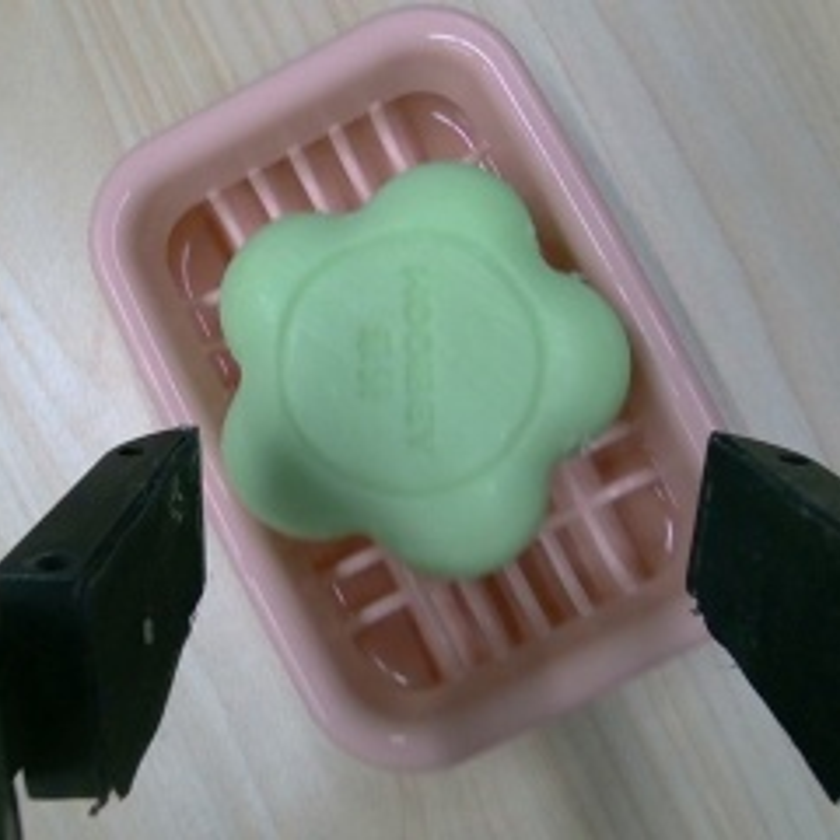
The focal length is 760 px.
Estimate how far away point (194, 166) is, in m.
0.14
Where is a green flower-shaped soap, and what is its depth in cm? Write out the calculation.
Position in the image: (428, 390)
Opposite edges: (260, 229), (545, 513)
Size in the image = √((545 - 260)² + (513 - 229)²) = 402 px
Real size ≈ 6.1 cm
Depth = focal length · real size / size in the image = 760 · 6.1 / 402 = 11.5 cm
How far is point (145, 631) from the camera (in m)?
0.08
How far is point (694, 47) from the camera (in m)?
0.16
